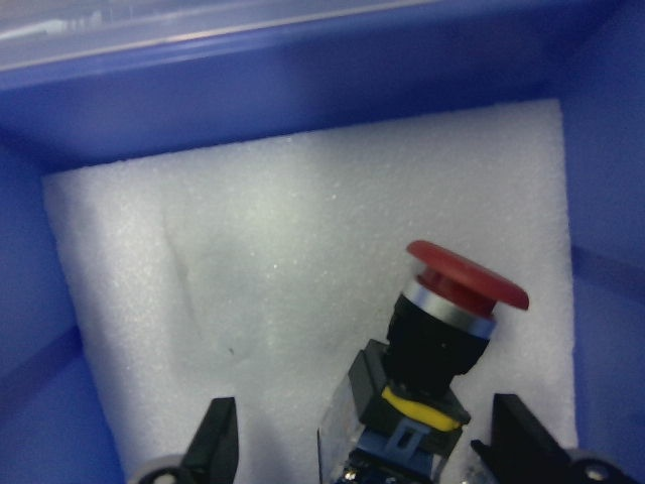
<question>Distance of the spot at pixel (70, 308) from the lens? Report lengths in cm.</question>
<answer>around 16 cm</answer>
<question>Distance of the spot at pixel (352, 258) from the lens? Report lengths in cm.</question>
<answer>around 16 cm</answer>
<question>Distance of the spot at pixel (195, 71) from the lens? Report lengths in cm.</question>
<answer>around 12 cm</answer>
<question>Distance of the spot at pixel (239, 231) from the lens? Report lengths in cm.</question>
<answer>around 16 cm</answer>
